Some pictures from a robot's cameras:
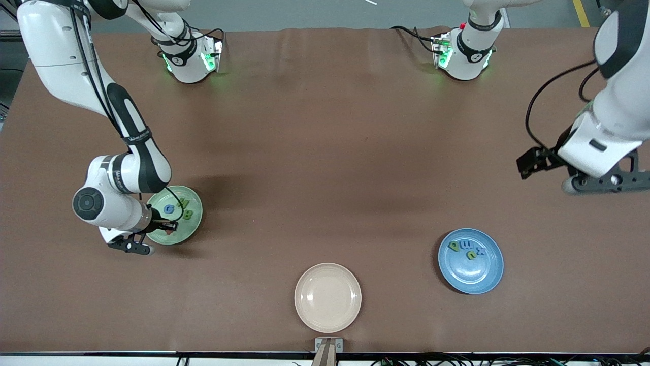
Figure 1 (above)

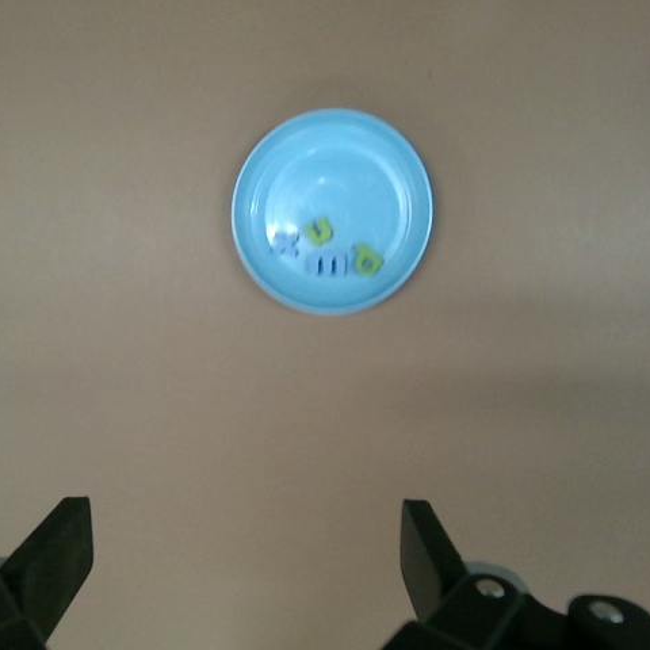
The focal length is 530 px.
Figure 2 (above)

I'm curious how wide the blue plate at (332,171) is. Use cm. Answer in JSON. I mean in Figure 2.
{"estimate_cm": 19.9}
